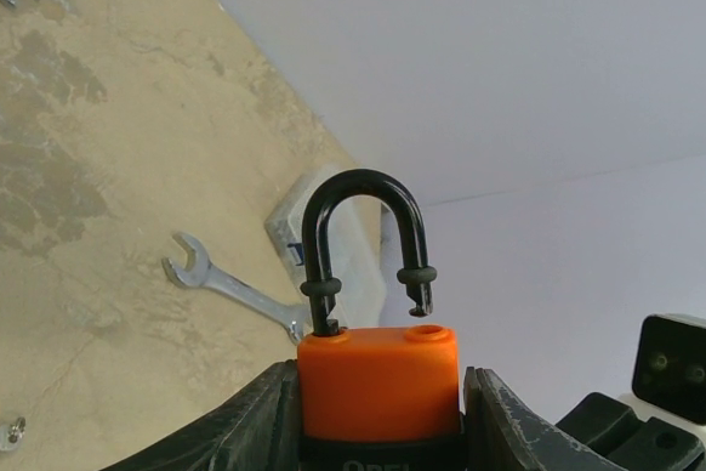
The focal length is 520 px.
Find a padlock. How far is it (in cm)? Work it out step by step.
Location: (382, 450)
Opposite edges: (307, 335), (452, 331)
Apparent size = √((452 - 307)² + (335 - 331)²) = 145 px
Actual size ≈ 3.7 cm
Distance = focal length · actual size / apparent size = 520 · 3.7 / 145 = 13.3 cm
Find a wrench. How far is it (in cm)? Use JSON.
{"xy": [200, 274], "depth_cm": 43.8}
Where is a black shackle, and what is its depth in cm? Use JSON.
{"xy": [354, 183], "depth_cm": 13.4}
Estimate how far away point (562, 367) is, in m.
0.750
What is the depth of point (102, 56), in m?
0.376
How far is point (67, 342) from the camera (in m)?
0.326
